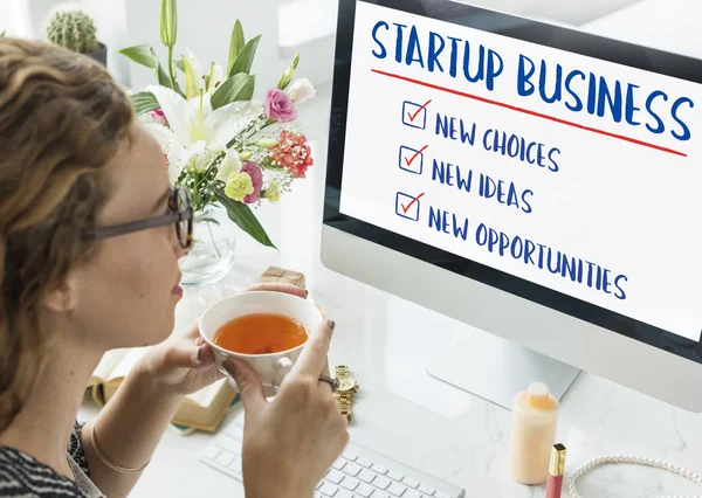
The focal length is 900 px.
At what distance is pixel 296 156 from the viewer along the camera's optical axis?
125 centimetres

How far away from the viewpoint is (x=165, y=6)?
1.24m

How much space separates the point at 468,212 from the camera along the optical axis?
42.2 inches

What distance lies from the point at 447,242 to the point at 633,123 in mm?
276

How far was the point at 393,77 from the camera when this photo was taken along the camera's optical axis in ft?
3.52

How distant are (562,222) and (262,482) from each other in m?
0.44

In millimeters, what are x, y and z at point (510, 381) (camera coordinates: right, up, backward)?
(211, -175, -1190)

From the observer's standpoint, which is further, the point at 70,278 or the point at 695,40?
the point at 695,40

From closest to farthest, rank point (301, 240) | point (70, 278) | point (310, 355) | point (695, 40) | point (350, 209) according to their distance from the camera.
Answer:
point (70, 278) < point (310, 355) < point (350, 209) < point (301, 240) < point (695, 40)

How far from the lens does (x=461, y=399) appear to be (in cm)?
118

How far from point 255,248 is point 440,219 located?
0.47 m

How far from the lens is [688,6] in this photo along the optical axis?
2639mm

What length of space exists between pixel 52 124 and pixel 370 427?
24.3 inches

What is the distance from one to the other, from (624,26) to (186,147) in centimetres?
183

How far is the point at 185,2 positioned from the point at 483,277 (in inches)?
48.4

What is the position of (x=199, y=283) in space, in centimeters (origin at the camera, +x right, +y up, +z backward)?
(-23, -5, -134)

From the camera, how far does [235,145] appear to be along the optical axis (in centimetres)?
125

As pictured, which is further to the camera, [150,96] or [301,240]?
[301,240]

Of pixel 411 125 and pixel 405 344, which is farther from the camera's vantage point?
pixel 405 344

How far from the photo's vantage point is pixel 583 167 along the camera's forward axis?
971 mm

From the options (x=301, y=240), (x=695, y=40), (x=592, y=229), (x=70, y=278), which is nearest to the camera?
(x=70, y=278)

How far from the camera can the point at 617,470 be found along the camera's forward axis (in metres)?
1.06

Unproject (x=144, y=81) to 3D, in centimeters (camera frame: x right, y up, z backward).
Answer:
(-46, 37, -201)
